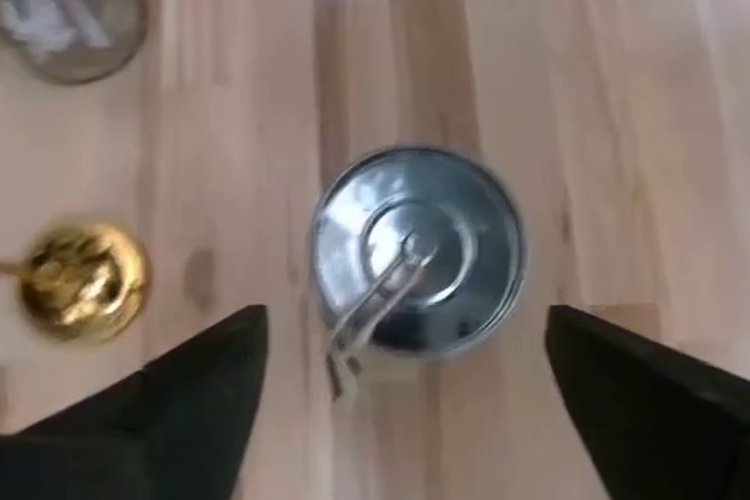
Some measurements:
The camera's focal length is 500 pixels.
[INFO] the tag at [368, 307] distance from viewpoint (inches): 6.7
[INFO] the tag at [368, 307] L/R: left
[INFO] the lone mid-table silver holder at [417, 253] range from camera (inches): 6.8
